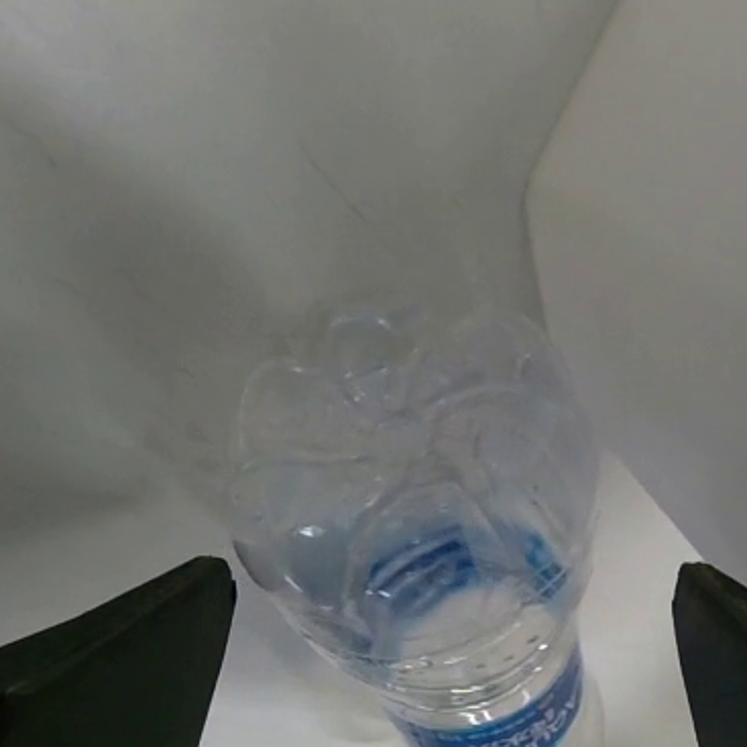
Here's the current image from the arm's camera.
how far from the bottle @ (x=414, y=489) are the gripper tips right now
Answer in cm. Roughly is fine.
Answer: 4
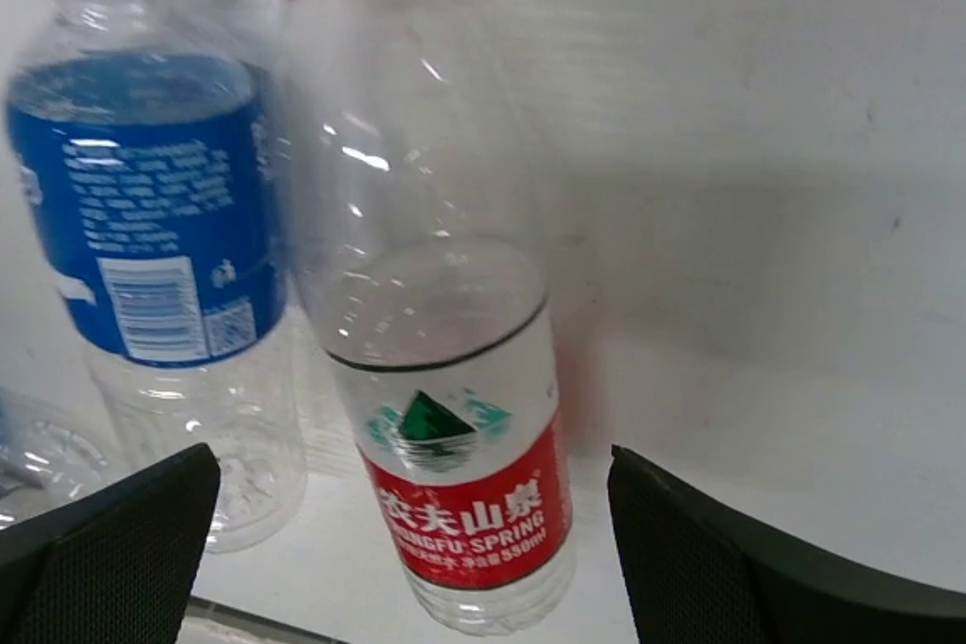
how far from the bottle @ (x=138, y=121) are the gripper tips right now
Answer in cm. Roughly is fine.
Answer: 10
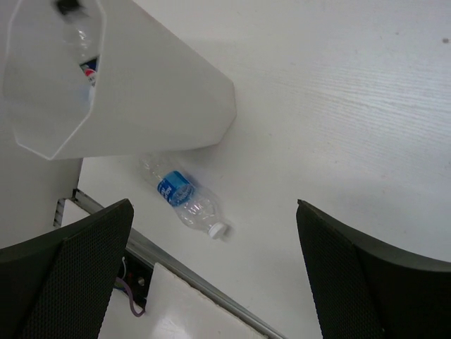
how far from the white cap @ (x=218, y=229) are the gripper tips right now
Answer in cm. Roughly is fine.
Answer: 34
